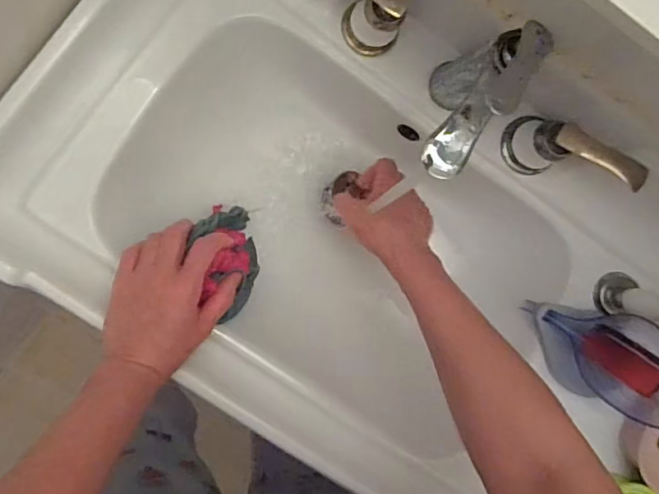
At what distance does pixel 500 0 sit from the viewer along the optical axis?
0.48 metres

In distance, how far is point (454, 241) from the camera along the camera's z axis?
65.5cm

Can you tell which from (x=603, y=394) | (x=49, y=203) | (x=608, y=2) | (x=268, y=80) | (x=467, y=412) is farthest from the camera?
(x=268, y=80)

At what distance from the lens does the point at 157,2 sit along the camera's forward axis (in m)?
0.51

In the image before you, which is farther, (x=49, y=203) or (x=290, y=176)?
(x=290, y=176)

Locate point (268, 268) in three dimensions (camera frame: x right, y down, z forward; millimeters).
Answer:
(-74, 21, 644)

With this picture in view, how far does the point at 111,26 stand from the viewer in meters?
0.50

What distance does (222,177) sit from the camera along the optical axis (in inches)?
24.65

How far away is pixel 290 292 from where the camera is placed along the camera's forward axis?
651mm

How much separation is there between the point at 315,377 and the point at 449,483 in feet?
0.57

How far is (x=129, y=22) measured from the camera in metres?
0.51

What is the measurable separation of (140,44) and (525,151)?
1.376ft

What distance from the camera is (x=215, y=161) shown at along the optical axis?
24.33 inches

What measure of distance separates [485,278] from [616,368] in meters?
0.16

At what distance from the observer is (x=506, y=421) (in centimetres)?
41.8

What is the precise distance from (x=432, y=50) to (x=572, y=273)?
0.30 metres

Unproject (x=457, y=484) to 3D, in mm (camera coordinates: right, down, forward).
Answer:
(128, 234, 580)

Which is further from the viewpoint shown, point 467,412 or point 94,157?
point 94,157

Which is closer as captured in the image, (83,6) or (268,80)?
(83,6)

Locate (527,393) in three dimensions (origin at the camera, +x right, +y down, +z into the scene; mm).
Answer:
(146, 106, 422)

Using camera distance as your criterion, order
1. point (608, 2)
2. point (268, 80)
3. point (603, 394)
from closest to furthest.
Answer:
1. point (608, 2)
2. point (603, 394)
3. point (268, 80)

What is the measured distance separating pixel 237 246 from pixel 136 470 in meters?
0.32

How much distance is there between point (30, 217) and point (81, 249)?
0.181 ft
